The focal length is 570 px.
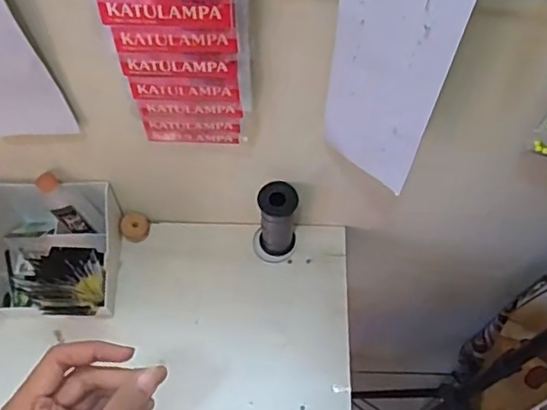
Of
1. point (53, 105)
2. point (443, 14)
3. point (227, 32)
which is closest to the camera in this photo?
point (443, 14)

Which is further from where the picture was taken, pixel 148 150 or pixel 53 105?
pixel 148 150

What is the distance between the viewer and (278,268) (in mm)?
771

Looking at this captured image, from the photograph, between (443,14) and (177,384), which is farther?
(177,384)

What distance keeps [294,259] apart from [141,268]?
8.09 inches

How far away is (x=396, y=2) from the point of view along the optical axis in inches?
15.80

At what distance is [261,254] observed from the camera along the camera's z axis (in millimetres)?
778

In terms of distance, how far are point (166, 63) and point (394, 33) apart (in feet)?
0.631

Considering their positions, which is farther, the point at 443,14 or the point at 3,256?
the point at 3,256

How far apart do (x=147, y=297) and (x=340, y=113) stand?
0.368 meters

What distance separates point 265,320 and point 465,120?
0.354m

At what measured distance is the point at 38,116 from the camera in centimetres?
57.6

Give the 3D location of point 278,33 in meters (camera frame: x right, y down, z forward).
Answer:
(0.004, -0.151, 0.507)

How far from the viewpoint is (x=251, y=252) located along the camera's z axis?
0.778 m

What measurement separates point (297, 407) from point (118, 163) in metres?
0.413

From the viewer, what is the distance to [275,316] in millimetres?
746

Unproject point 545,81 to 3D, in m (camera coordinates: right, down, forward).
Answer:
(0.252, -0.114, 0.530)

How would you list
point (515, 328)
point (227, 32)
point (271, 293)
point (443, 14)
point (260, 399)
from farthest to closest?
point (515, 328)
point (271, 293)
point (260, 399)
point (227, 32)
point (443, 14)

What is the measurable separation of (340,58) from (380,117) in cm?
6.4

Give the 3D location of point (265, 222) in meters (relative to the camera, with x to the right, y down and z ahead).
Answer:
(-0.010, 0.023, 0.725)

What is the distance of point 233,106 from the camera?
548 mm

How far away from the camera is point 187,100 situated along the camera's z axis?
0.541 m

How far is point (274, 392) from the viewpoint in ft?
2.274
